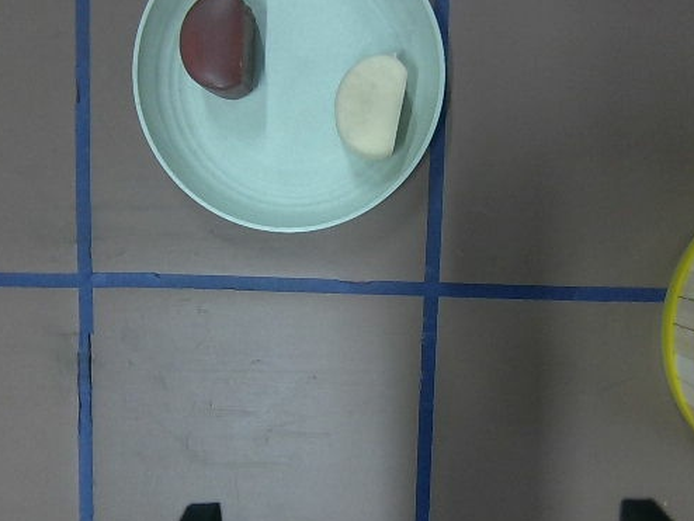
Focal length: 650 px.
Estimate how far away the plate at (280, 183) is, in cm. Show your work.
Real size: about 19.9 cm
Edges: (134, 88), (444, 88)
Apparent size = 444 - 134 = 310 px
Depth = focal length * real size / apparent size = 650 * 19.9 / 310 = 41.7 cm
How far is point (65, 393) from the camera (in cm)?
45.8
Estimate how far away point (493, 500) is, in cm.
45.5
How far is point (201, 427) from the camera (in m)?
0.46
